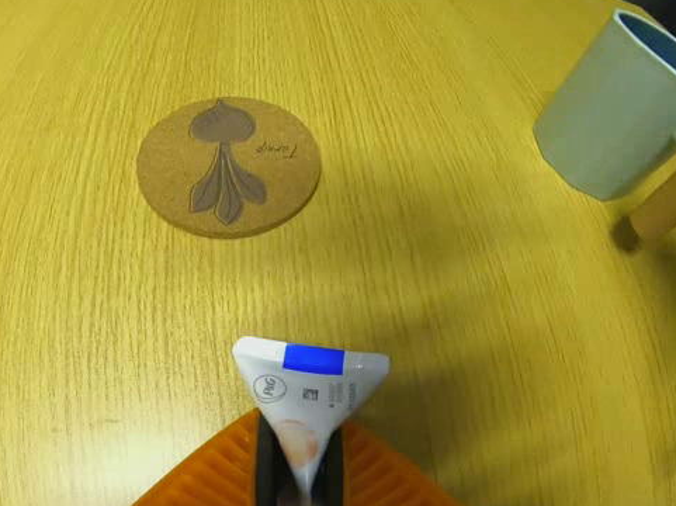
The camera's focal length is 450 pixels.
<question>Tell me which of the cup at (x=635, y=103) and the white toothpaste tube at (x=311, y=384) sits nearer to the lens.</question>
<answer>white toothpaste tube</answer>
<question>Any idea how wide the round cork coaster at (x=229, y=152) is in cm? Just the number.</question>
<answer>8.4</answer>
